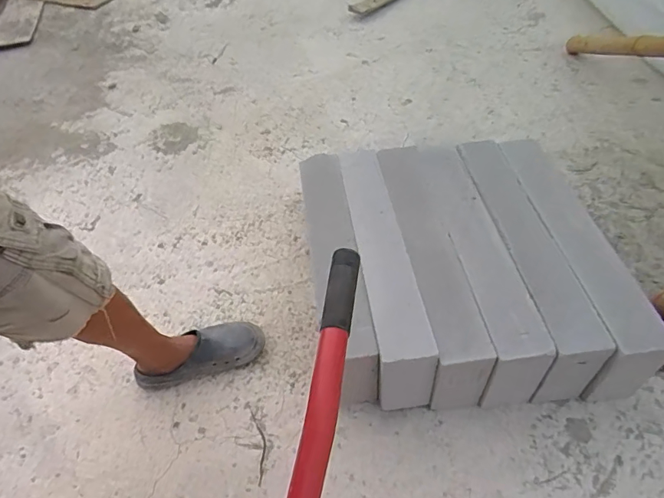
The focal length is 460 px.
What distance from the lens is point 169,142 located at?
1.553m

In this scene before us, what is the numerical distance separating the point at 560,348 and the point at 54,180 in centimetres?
147.4

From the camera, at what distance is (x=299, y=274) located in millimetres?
1177

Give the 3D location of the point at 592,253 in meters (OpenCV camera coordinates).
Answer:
(0.518, 0.010, 0.923)

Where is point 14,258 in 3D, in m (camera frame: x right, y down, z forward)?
(-0.361, 0.011, 0.527)

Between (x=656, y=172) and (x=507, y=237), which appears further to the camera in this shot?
(x=656, y=172)

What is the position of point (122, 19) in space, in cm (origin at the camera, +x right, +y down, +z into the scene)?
(-97.5, -106.8, 215.7)

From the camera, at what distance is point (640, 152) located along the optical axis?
1.407m

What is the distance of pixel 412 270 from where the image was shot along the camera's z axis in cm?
91.9

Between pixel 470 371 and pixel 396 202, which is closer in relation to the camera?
pixel 470 371

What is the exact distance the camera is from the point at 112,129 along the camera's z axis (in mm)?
1636

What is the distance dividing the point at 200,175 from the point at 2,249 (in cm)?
97.1

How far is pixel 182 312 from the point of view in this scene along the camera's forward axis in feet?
3.684

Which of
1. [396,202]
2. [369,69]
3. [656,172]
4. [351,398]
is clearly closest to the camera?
[351,398]

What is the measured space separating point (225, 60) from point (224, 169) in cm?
66.7

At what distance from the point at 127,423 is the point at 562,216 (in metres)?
1.012

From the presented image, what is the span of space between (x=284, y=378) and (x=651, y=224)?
102.4cm

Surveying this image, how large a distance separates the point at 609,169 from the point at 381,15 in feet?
4.265

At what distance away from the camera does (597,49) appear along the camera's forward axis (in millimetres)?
1599

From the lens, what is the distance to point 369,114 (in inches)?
63.27

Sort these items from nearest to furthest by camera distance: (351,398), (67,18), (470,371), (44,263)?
1. (44,263)
2. (470,371)
3. (351,398)
4. (67,18)

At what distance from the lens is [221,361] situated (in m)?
0.992

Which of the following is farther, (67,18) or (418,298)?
(67,18)
